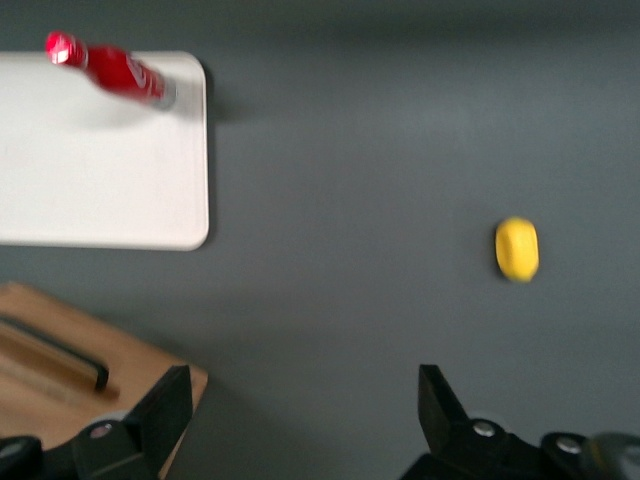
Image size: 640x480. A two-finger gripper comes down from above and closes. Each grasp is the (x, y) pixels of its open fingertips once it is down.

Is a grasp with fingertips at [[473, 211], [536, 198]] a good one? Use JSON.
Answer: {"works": false, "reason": "misses"}

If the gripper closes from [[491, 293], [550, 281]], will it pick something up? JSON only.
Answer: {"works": false, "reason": "misses"}

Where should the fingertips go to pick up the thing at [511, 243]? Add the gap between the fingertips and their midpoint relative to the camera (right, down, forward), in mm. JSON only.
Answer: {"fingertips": [[493, 272], [533, 222]], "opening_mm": 88, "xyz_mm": [264, 10, 536]}

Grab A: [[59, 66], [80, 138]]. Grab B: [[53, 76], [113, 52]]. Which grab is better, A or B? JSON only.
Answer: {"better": "B", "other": "slips"}

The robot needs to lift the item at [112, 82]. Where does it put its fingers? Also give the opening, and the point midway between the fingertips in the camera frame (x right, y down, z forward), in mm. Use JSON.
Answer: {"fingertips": [[88, 26], [88, 91]], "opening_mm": 64, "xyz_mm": [-242, -186, 391]}

